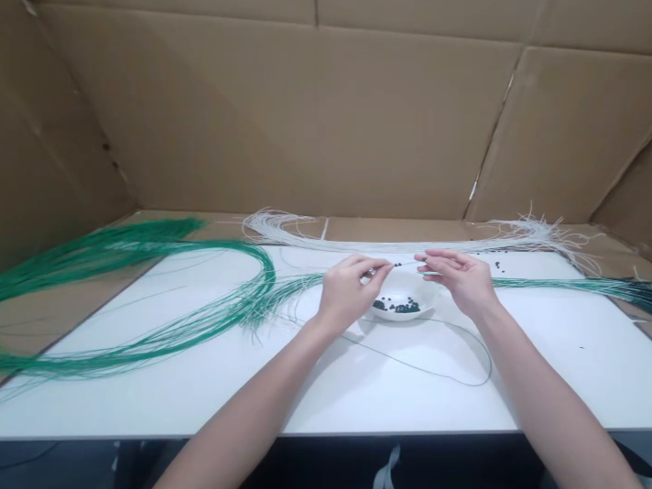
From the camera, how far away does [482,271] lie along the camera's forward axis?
0.31 meters

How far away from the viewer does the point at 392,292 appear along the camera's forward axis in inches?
17.18

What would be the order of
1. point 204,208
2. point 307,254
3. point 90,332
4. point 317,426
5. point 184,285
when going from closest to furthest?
1. point 317,426
2. point 90,332
3. point 184,285
4. point 307,254
5. point 204,208

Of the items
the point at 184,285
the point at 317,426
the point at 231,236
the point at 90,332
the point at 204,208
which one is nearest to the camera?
the point at 317,426

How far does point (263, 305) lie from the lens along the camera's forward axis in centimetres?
42.8

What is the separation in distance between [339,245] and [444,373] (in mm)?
367

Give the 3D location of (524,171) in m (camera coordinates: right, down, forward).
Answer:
(0.445, -0.221, 0.594)

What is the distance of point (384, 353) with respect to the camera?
338 mm

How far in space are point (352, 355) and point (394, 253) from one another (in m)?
0.28

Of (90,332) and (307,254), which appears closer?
(90,332)

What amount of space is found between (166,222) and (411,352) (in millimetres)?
595

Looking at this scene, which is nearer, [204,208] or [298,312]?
[298,312]

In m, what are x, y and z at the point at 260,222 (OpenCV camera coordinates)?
(-0.138, -0.062, 0.686)

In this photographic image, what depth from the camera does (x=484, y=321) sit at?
285 mm

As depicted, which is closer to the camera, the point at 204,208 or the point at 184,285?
the point at 184,285

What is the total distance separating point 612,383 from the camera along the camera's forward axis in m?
0.26

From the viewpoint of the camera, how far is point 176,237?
63.8cm

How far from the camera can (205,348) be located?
367mm

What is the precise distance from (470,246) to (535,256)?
0.438 ft

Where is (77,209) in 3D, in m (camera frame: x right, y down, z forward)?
(-0.452, -0.081, 0.654)

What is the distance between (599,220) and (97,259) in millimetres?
1082

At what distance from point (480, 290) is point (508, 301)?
0.17m

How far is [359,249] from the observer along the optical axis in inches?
22.52
